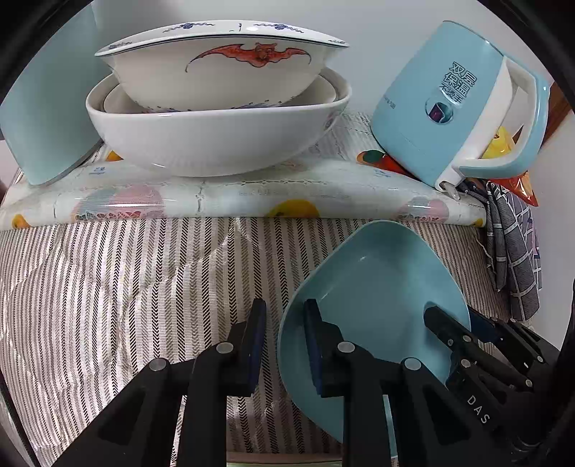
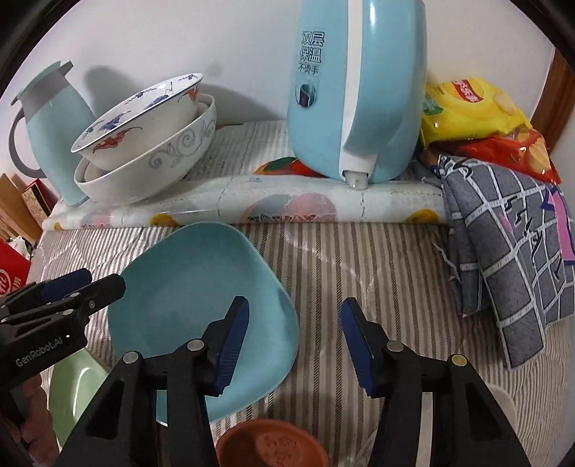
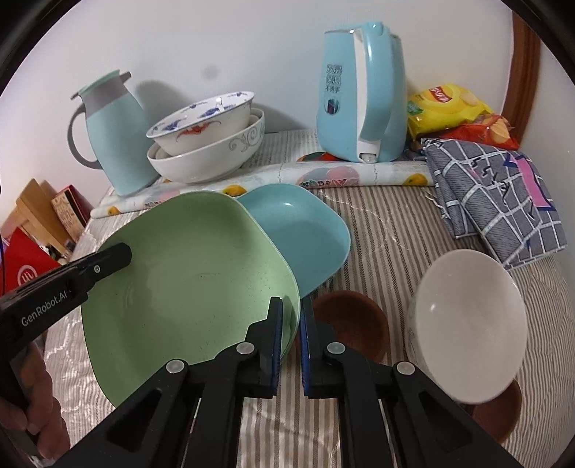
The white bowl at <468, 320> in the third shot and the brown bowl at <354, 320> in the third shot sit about 12.9 cm from each other.
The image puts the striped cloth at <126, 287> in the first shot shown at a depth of 11.1 cm.
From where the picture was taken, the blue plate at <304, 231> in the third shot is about 24.0 cm away.
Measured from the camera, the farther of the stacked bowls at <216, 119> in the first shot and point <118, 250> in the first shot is point <118, 250> in the first shot.
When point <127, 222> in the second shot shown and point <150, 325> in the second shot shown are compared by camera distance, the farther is point <127, 222> in the second shot shown.
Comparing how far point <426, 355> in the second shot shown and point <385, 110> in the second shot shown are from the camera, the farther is point <426, 355> in the second shot shown.
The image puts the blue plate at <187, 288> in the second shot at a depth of 16.3 cm.
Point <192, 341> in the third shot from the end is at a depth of 11.0 cm.
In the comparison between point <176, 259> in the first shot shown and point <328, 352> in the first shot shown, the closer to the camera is point <328, 352> in the first shot shown.
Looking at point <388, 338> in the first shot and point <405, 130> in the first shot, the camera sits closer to point <388, 338> in the first shot.
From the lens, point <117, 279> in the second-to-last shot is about 12.6 cm away.
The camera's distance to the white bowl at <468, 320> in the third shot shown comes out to 15.9 cm.
